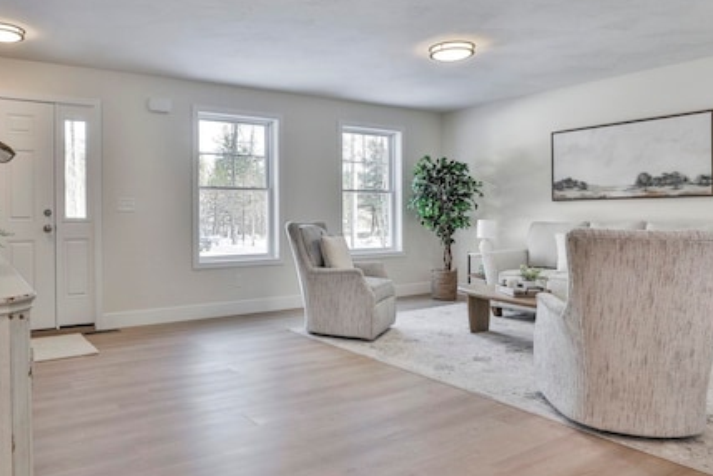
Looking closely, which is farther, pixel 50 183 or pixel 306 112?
pixel 306 112

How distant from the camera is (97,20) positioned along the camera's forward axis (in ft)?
12.8

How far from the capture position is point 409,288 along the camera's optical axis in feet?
24.2

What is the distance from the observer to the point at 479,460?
2.46 m

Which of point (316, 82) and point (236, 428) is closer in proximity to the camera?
point (236, 428)

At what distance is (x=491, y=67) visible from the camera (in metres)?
5.21

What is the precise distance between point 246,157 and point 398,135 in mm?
2120

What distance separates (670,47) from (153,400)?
186 inches

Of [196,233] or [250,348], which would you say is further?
[196,233]

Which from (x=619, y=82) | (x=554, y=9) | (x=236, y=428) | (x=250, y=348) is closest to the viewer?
(x=236, y=428)

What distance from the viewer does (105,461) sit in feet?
8.14

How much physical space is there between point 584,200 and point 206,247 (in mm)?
4003

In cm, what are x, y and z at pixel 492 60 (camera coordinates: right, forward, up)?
(123, 498, 160)

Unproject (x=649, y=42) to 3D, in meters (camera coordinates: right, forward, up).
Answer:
(2.36, 4.45, 1.58)

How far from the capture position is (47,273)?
508cm

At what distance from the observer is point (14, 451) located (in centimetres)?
123

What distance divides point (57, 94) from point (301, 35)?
242 centimetres

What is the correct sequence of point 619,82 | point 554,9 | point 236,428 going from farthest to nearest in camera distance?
point 619,82 > point 554,9 > point 236,428

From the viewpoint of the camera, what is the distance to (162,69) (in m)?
5.20

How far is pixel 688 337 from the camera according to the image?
2.48 metres

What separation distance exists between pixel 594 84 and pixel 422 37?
246 cm

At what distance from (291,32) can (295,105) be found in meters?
2.14

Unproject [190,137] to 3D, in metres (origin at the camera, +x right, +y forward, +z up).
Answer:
(-1.69, 5.68, 1.03)
